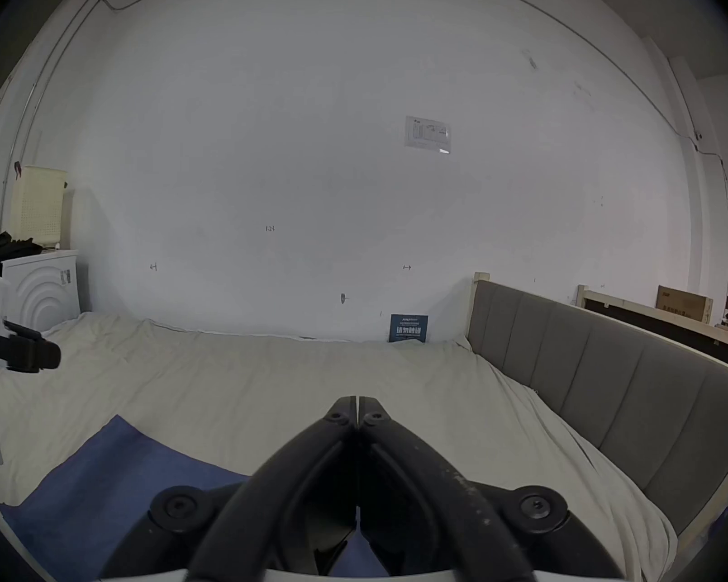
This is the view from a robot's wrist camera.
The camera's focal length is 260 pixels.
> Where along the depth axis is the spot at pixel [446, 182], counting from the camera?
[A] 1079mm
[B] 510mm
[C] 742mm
[A] 1079mm
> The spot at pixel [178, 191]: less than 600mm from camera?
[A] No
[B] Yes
[A] No
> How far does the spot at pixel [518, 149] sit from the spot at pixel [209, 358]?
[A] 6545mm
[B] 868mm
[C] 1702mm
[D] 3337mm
[C] 1702mm
